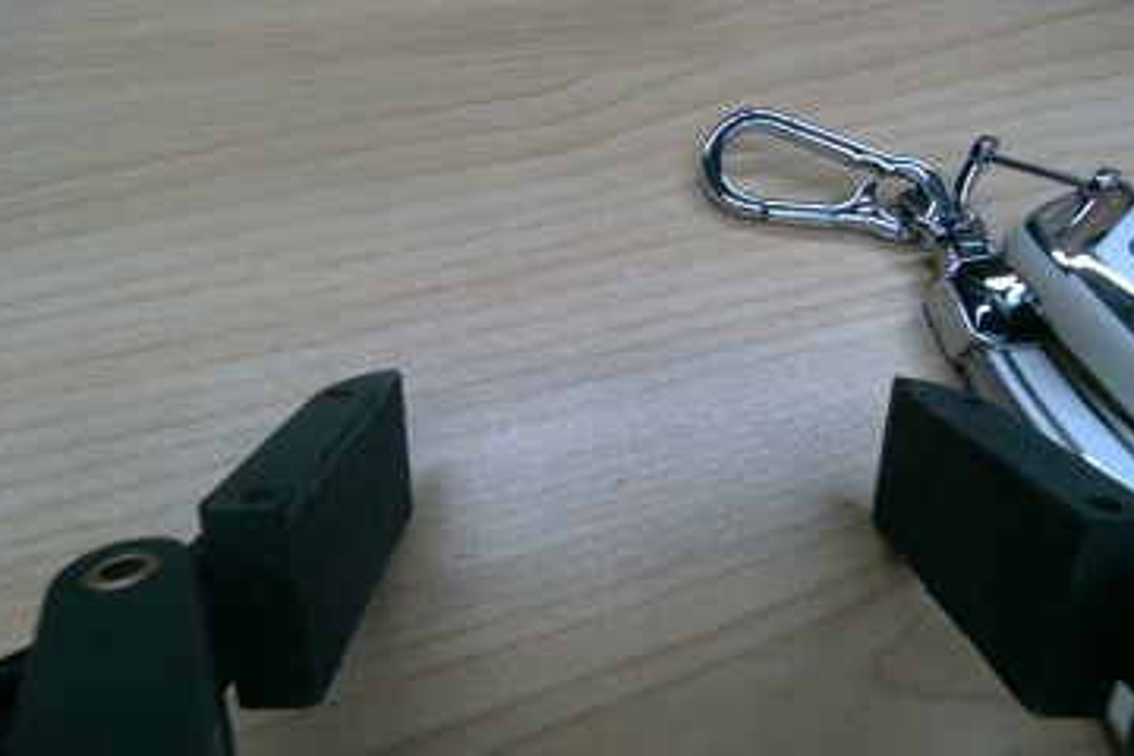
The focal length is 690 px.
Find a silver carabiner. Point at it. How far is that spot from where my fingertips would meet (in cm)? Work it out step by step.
Where the fingertips would meet: pixel (638, 423), depth ≈ 11.4 cm
Silver carabiner: pixel (855, 212), depth ≈ 13.1 cm
Forward = object depth − fingertip depth = 13.1 − 11.4 = 1.7 cm
Right of the fingertips ≈ 4.3 cm
Down from the fingertips ≈ -3.9 cm
Total distance = √(forward² + right² + down²) = √(1.7² + 4.3² + (-3.9)²) = 6.0 cm
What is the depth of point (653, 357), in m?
0.12
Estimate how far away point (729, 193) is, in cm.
13.2
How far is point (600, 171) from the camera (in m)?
0.14
